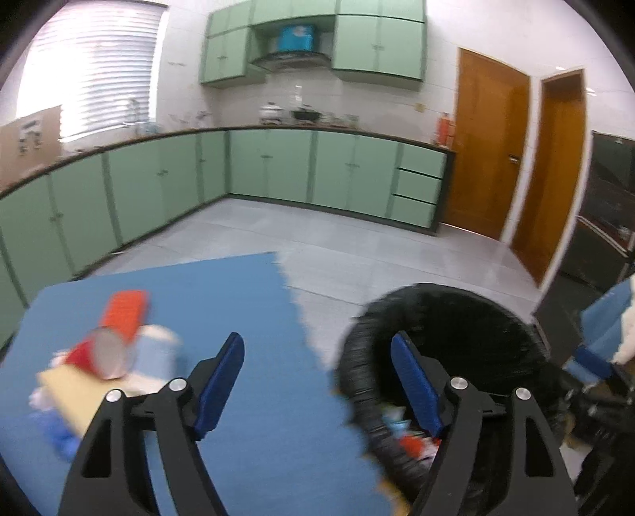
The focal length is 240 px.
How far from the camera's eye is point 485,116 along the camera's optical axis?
1607 mm

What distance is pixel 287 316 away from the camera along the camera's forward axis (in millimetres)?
311

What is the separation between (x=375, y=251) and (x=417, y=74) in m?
1.535

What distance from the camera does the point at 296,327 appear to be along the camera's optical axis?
0.975ft

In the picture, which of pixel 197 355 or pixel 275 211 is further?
pixel 275 211

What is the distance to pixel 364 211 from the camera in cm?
203.5

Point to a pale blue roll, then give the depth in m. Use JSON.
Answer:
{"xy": [157, 351], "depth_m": 0.194}

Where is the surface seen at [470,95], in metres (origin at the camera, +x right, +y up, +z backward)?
(1.493, 1.700, -1.561)

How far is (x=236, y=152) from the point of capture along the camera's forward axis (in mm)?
2103

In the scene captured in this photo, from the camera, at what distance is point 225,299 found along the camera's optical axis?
330mm

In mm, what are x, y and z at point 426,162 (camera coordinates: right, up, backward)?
(852, 840, -1651)

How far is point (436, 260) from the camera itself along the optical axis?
1.565m

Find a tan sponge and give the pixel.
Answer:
(68, 389)

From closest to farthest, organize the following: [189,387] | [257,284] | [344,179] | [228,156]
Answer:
[189,387], [257,284], [344,179], [228,156]

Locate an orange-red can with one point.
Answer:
(115, 334)

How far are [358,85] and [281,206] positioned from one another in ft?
4.855

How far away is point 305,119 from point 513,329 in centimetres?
228.1

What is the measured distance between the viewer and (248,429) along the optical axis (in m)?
0.181

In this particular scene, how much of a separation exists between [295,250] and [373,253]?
1.672 feet

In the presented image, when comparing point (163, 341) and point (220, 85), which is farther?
point (220, 85)
